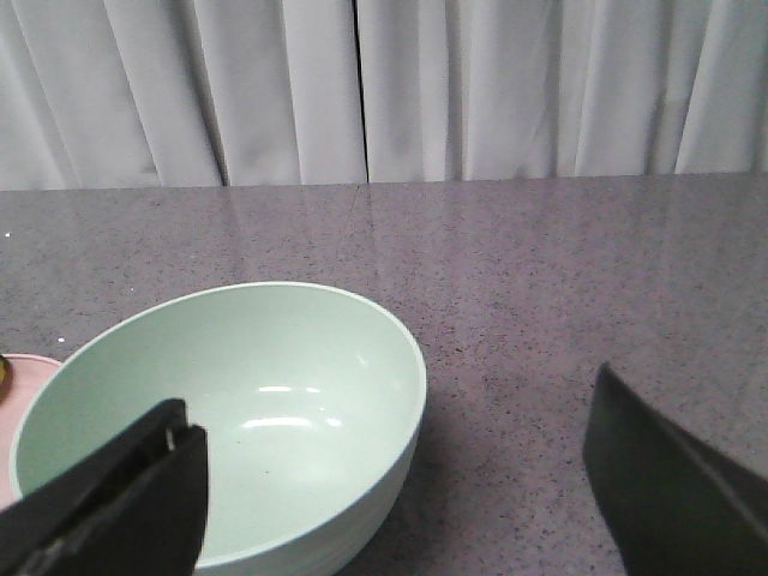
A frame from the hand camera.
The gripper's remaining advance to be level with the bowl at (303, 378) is 24.8 cm.
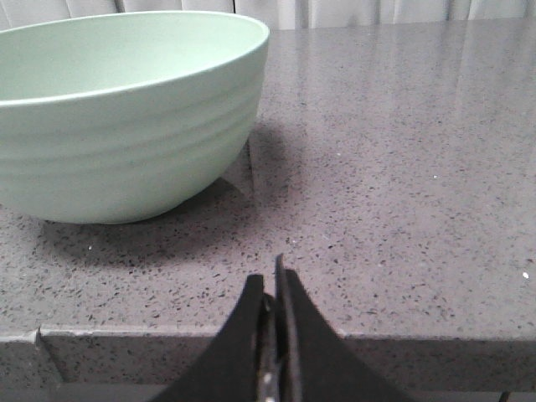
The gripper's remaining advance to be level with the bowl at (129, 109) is 6.9 cm.
